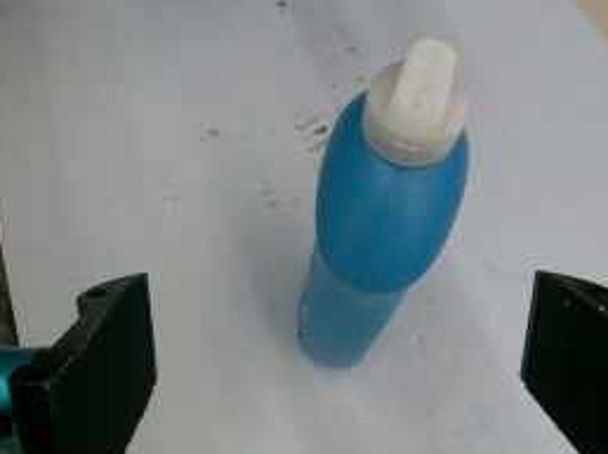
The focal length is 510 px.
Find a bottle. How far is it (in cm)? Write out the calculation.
Location: (394, 168)
Edges: (319, 191), (456, 214)
Apparent size = sqrt((456 - 319)^2 + (214 - 191)^2) = 139 px
Actual size ≈ 4.9 cm
Depth = focal length * actual size / apparent size = 510 * 4.9 / 139 = 18.0 cm
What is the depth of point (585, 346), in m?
0.084
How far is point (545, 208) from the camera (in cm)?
36.2
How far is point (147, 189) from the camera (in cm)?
36.4
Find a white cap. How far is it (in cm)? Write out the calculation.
Location: (415, 116)
Edges: (415, 43), (415, 165)
Apparent size = 165 - 43 = 122 px
Actual size ≈ 3.6 cm
Depth = focal length * actual size / apparent size = 510 * 3.6 / 122 = 15.0 cm
